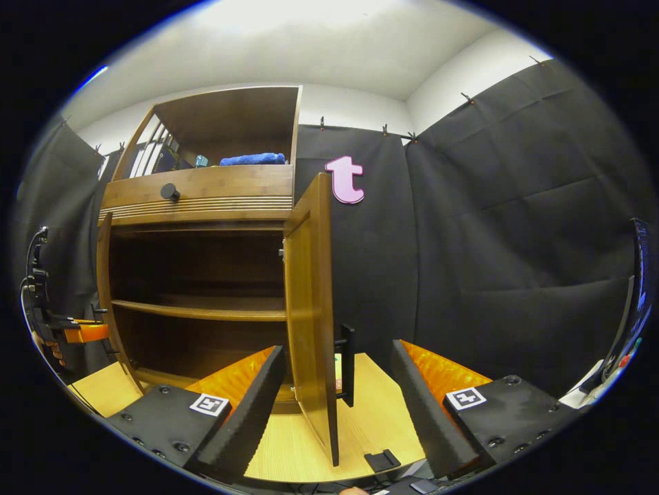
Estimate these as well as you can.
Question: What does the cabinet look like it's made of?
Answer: The cabinet looks like it is made of brown wood.

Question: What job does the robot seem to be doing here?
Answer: Opening or closing a cabinet door

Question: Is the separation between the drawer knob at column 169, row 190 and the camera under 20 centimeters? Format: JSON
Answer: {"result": false}

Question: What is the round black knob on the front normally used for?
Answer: It is normally used for pulling the drawer open.

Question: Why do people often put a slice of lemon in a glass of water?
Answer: People often add lemon to give the water a fresh, slightly sour flavor.

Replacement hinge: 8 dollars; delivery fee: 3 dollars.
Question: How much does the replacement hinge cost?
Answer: The replacement hinge costs 8 dollars.

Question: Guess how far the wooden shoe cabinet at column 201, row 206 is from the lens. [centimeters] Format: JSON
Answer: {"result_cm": 43.9}

